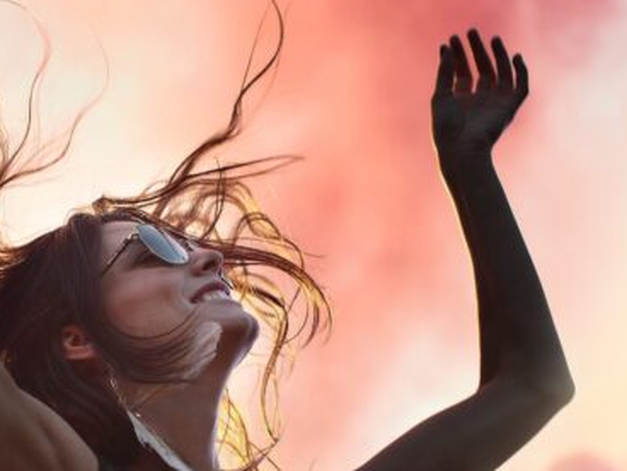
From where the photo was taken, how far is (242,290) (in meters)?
3.09

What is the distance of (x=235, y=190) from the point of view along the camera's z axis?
3024mm

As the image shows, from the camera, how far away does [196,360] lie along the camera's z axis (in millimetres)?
2483

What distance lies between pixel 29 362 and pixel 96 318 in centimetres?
12

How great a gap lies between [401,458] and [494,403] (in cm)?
18

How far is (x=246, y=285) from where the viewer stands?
10.1 ft

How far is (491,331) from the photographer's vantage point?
270cm

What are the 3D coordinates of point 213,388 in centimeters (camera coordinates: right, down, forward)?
(-15, 23, 252)

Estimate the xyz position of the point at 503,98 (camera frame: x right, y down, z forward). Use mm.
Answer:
(313, -226, 2854)

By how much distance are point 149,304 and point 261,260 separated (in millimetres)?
560

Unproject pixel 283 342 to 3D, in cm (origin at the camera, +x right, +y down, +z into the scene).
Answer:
(-6, 20, 325)

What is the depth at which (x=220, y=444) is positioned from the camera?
3162 mm

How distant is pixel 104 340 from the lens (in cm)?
251

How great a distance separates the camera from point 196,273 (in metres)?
2.56

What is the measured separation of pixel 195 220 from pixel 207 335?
1.70 ft

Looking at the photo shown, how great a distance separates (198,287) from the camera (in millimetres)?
2533

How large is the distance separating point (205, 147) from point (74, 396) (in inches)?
24.3

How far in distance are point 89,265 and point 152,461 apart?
1.16 feet
